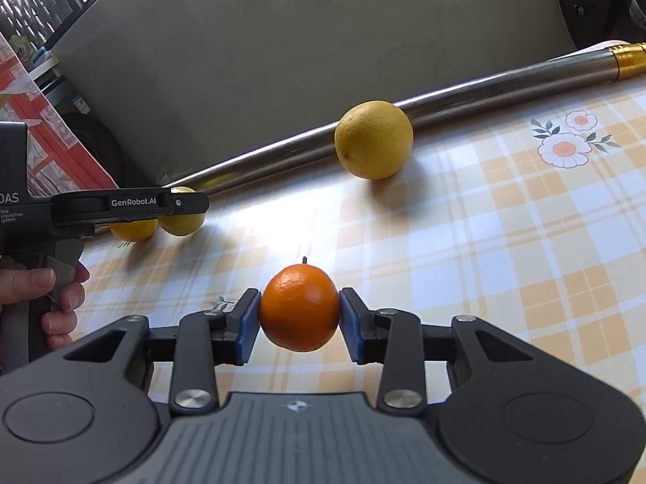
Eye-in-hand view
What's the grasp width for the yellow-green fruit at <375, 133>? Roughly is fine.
6 cm
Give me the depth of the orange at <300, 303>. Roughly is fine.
12 cm
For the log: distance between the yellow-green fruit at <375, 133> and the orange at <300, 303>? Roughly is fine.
14 cm
